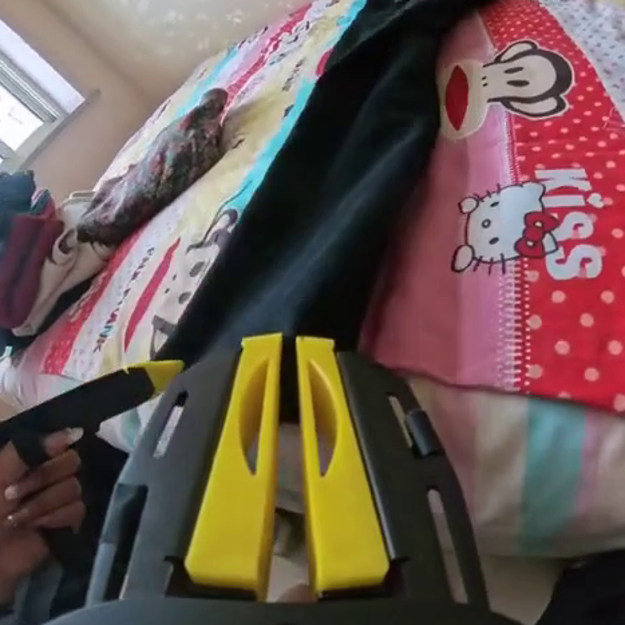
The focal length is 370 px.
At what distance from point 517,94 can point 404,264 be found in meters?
0.263

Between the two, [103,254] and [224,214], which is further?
[103,254]

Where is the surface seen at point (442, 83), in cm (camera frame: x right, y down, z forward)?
(17.1, -29.9, 42.7)

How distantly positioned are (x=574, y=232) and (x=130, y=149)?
138.7cm

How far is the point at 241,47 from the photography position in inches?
53.34

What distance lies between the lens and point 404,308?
0.760ft

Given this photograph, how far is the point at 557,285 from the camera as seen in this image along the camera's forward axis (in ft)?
0.617

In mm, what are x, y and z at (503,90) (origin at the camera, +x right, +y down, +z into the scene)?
(210, -246, 345)

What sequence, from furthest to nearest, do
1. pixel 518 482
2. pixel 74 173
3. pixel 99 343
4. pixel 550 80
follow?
1. pixel 74 173
2. pixel 99 343
3. pixel 550 80
4. pixel 518 482

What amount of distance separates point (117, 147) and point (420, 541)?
2077mm

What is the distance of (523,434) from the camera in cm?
16.7

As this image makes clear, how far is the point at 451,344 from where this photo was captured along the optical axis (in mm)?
202

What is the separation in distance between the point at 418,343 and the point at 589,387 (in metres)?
0.097

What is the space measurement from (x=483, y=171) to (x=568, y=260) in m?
0.124

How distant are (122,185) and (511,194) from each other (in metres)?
0.689

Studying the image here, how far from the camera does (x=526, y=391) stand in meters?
0.164

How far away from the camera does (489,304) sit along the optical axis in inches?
8.02

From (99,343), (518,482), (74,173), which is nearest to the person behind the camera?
(518,482)

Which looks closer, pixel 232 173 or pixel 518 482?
pixel 518 482

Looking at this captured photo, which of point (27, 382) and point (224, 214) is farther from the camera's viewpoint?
point (27, 382)

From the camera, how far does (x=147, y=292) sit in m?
0.434

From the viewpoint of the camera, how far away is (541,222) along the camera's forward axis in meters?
0.217

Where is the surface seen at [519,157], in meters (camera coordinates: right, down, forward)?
(0.168, -0.128, 0.267)
